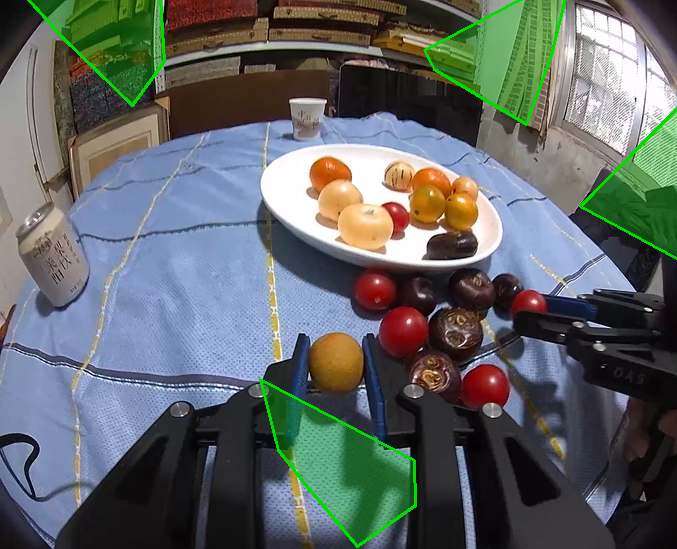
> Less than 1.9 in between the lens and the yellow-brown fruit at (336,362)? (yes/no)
No.
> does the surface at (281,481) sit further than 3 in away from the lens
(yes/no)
Yes.
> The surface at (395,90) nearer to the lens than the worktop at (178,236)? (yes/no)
No.
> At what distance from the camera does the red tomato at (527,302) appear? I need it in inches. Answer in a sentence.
The depth at the red tomato at (527,302) is 5.8 in.
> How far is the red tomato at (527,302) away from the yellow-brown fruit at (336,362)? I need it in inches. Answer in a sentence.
The yellow-brown fruit at (336,362) lies at a distance from the red tomato at (527,302) of about 5.6 in.
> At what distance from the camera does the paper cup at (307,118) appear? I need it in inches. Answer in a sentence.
Relative to the camera, the paper cup at (307,118) sits at a depth of 16.5 in.
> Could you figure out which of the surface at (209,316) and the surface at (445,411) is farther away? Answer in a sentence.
Of the surface at (209,316) and the surface at (445,411), the more distant from the viewpoint is the surface at (209,316).
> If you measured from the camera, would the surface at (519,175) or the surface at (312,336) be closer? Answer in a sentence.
Looking at the surface at (519,175) and the surface at (312,336), what sits nearer the lens is the surface at (312,336).
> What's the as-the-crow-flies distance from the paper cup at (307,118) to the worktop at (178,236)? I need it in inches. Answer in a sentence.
The distance from the paper cup at (307,118) to the worktop at (178,236) is 13.4 in.
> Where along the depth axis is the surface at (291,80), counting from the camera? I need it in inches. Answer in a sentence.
From the viewpoint of this photo, the surface at (291,80) is 39.4 in away.
